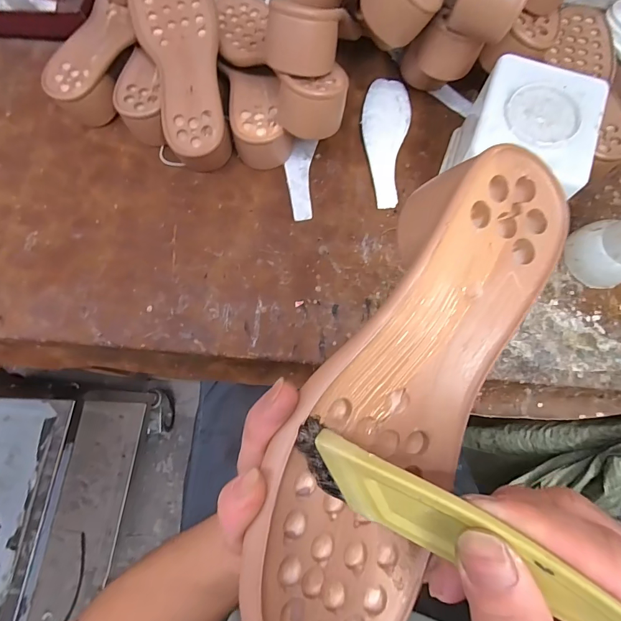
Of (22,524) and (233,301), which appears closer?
(233,301)

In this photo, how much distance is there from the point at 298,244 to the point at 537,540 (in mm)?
353

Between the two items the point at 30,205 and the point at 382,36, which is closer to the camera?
the point at 382,36

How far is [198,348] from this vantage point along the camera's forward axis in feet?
1.328

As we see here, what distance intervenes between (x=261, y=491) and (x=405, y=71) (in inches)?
19.57

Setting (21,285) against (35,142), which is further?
(35,142)

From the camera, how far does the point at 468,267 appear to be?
0.173 m

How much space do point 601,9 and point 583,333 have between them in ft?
1.383

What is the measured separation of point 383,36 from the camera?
393 mm

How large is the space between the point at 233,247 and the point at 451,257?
303 mm

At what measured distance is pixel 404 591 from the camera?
0.172 metres

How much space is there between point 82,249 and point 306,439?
1.285ft

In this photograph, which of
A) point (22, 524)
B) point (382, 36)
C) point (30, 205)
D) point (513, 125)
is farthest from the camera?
point (22, 524)

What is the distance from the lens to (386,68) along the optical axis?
49.0 centimetres

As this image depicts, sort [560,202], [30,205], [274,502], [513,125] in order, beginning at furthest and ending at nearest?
[30,205]
[513,125]
[560,202]
[274,502]

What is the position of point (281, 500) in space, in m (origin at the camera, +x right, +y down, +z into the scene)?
(-0.012, 0.076, 0.156)

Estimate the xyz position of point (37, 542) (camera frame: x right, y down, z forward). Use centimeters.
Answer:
(-41.1, 34.9, 58.3)

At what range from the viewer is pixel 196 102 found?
41.3cm

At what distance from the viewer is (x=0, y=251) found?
0.433 meters

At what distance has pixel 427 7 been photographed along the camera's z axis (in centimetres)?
35.5

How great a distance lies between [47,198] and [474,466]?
808mm

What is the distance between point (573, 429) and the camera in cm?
53.8

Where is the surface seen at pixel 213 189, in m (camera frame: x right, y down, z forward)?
(-0.112, -0.140, 0.449)
